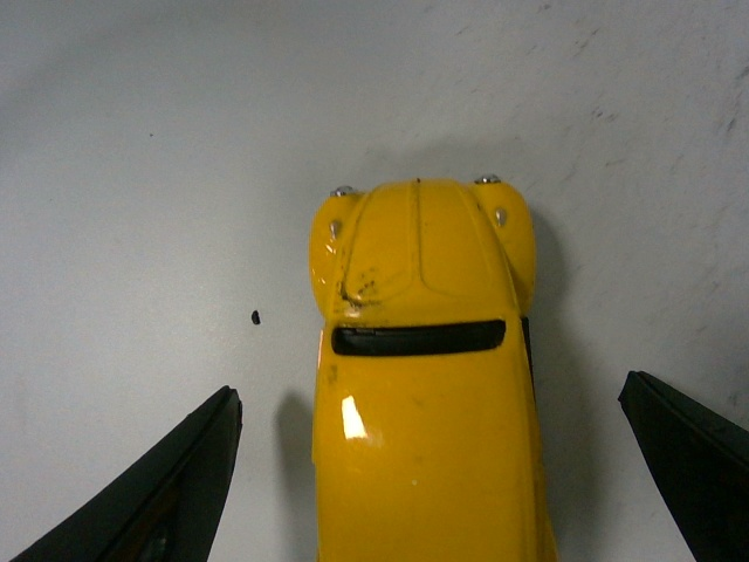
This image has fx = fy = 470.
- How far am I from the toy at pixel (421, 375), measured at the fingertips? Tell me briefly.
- The toy at pixel (421, 375) is located 2.2 centimeters from the end effector's fingertips.
